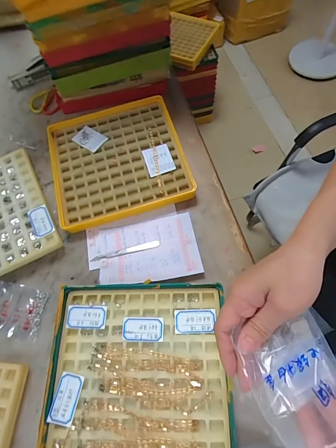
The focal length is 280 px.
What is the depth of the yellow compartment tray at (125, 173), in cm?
60.2
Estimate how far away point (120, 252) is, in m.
0.531
